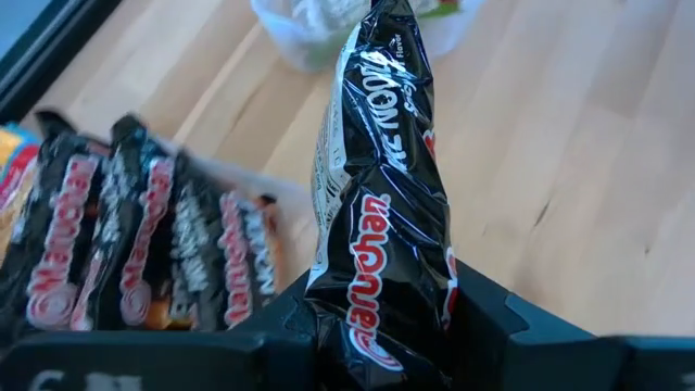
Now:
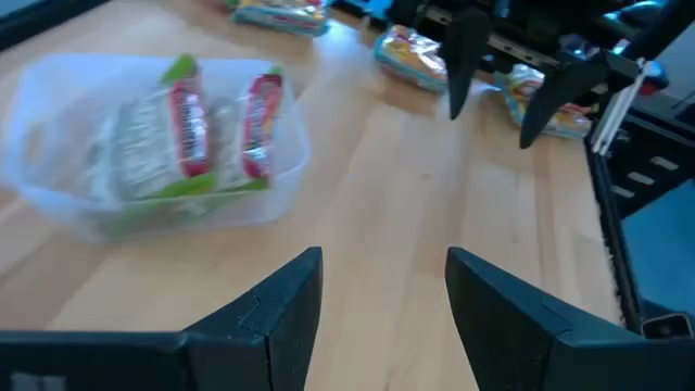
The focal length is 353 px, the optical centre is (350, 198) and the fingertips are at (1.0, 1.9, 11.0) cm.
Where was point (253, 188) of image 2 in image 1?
[439, 14]
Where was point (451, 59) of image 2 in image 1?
out of view
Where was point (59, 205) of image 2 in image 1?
[283, 33]
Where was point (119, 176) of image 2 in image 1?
[326, 8]
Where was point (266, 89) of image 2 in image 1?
out of view
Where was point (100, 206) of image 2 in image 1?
[311, 36]
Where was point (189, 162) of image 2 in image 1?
out of view
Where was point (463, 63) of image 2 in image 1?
out of view
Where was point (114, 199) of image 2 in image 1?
[322, 28]
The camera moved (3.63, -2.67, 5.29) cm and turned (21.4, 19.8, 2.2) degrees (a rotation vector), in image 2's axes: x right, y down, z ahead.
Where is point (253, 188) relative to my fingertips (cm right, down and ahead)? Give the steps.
Match in image 1: (439, 14)
Lens distortion: small
Without the rotation = (439, 14) rotated by (-21.4, -19.8, -2.2) degrees = (307, 163)
Disparity in x = 307 − 253 = 54 px
Pixels from centre = 307 − 350 = -43 px
Depth = (focal length × move right − pixels from centre × move ahead) / disparity = (353 × 3.63 − (-43) × 5.29) / 54 = (1281.39 − (-227.47)) / 54 = 1508.86 / 54 = 27.9 cm
Right of the camera = (x − centre x) × depth / focal length = (253 − 350) × 27.9 / 353 = -7.7 cm
Down from the camera = (y − centre y) × depth / focal length = (188 − 198) × 27.9 / 353 = -0.8 cm
From the fingertips = (right, down, depth) − fingertips = (-7.7, -0.8, 27.9) − (1.0, 1.9, 11.0) = (-8.7, -2.7, 16.9) cm
Would the fingertips close on that exact spot? no
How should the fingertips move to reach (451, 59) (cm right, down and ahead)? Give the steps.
Match in image 1: out of view, so can't triangulate
Estimated depth ≈ 30.4 cm
Right of the camera = (x − centre x) × depth / focal length = (451 − 350) × 30.4 / 353 = 8.7 cm
Down from the camera = (y − centre y) × depth / focal length = (59 − 198) × 30.4 / 353 = -12.0 cm
From the fingertips = (right, down, depth) − fingertips = (8.7, -12.0, 30.4) − (1.0, 1.9, 11.0) = (7.7, -13.9, 19.4) cm
Would the fingertips close on that exact spot? no
